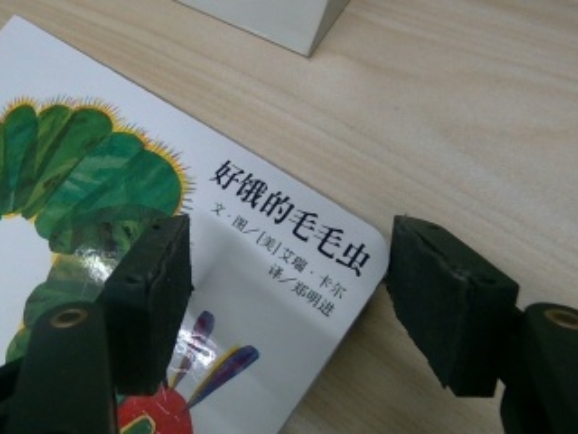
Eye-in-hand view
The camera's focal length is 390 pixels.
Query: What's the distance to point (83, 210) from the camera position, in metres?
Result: 0.130
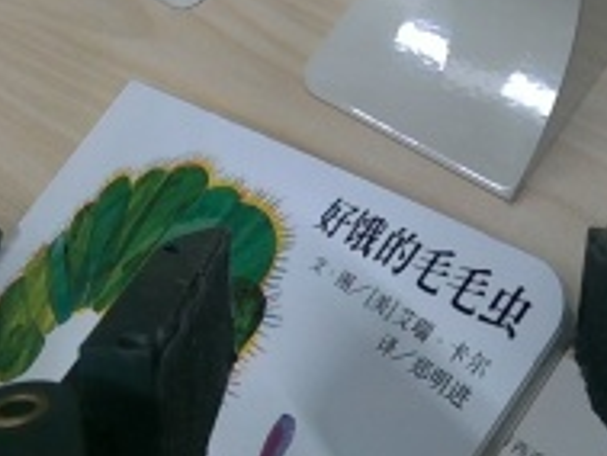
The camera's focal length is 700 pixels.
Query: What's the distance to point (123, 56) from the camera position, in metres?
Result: 0.262
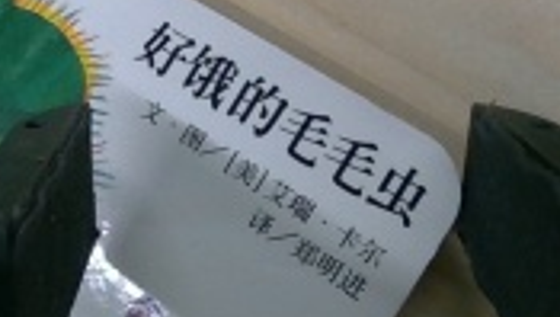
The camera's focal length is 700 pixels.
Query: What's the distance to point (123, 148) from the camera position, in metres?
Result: 0.124
